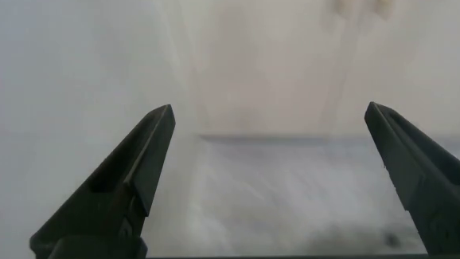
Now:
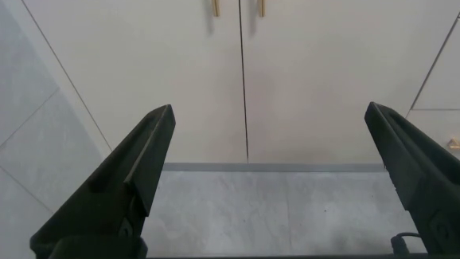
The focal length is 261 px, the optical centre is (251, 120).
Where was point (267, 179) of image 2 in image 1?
[333, 152]
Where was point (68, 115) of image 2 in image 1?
[184, 101]
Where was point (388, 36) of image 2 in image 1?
out of view
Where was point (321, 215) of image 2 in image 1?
[383, 182]
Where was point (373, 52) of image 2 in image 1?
[457, 49]
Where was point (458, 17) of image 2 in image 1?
out of view
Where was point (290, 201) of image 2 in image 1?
[355, 171]
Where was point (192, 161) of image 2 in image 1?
[274, 137]
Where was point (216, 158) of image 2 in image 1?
[295, 135]
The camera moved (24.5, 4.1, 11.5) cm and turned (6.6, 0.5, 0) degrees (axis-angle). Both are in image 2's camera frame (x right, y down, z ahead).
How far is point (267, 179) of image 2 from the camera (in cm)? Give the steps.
Same point in image 1: (333, 152)
Lens distortion: small
Without the rotation = (333, 152) rotated by (-6.6, -0.5, 0) degrees = (332, 183)
Shift in x = 332 − 267 = 65 px
Pixels from centre = 332 − 251 = 81 px
Depth = (focal length × move right − pixels from centre × move ahead) / shift = (261 × 24.5 − 81 × 11.5) / 65 = (6394.5 − 931.5) / 65 = 5463 / 65 = 84.0 cm
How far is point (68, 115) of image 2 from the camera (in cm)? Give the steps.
Same point in image 1: (184, 101)
Lens distortion: small
Without the rotation = (184, 101) rotated by (-6.6, -0.5, 0) degrees = (182, 131)
Shift in x = 182 − 68 = 114 px
Pixels from centre = 182 − 251 = -69 px
Depth = (focal length × move right − pixels from centre × move ahead) / shift = (261 × 24.5 − (-69) × 11.5) / 114 = (6394.5 − (-793.5)) / 114 = 7188 / 114 = 63.1 cm
